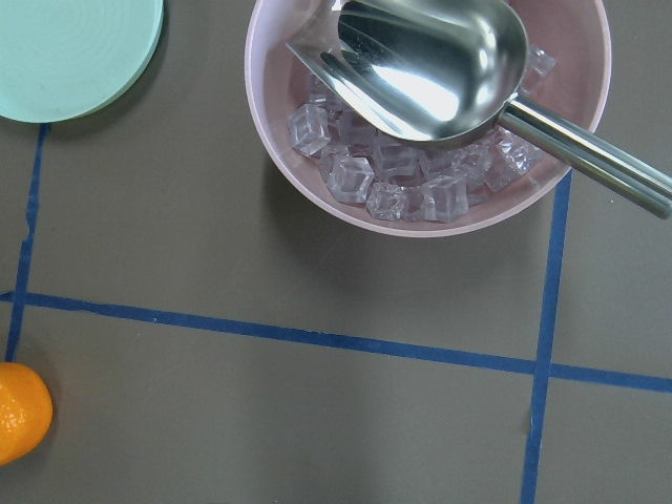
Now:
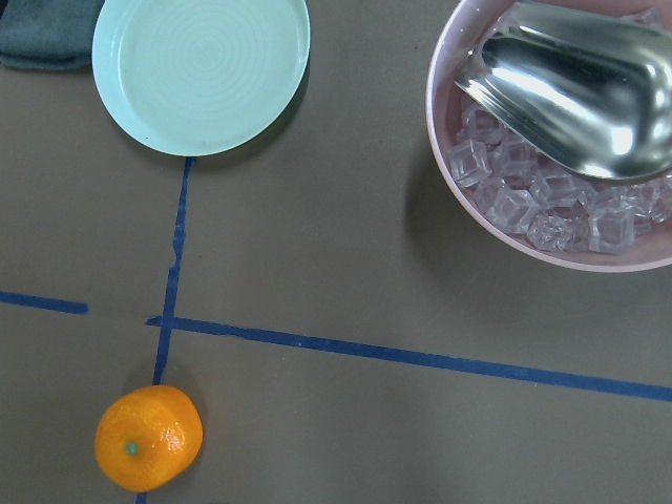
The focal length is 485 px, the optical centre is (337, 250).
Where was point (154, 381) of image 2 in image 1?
[7, 359]
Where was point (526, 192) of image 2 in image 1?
[365, 160]
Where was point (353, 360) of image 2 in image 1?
[209, 335]
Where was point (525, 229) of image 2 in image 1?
[365, 198]
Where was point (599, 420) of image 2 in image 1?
[449, 392]
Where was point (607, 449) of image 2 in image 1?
[457, 421]
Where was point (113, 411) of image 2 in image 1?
out of view
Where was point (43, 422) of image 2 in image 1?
out of view
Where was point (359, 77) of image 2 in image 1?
[220, 43]
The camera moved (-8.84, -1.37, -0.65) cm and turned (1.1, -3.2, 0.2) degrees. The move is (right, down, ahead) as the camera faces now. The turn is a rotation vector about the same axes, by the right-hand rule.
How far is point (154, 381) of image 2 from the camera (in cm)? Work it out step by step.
Same point in image 1: (7, 359)
Lens distortion: small
With the camera's turn undone = (7, 359) rotated by (-1.1, 3.2, -0.2) degrees = (44, 366)
Disparity in x = 44 - 154 = -110 px
Pixels from centre = 44 - 337 = -293 px
Depth = (focal length * move right - pixels from centre * move ahead) / disparity = (485 * (-8.84) - (-293) * (-0.65)) / (-110) = (-4287.4 - 190.45) / (-110) = -4477.85 / (-110) = 40.7 cm
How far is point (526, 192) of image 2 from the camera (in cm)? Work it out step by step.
Same point in image 1: (365, 160)
Lens distortion: small
With the camera's turn undone = (365, 160) rotated by (-1.1, 3.2, -0.2) degrees = (392, 169)
Disparity in x = 392 - 526 = -134 px
Pixels from centre = 392 - 337 = 55 px
Depth = (focal length * move right - pixels from centre * move ahead) / disparity = (485 * (-8.84) - 55 * (-0.65)) / (-134) = (-4287.4 - (-35.75)) / (-134) = -4251.65 / (-134) = 31.7 cm
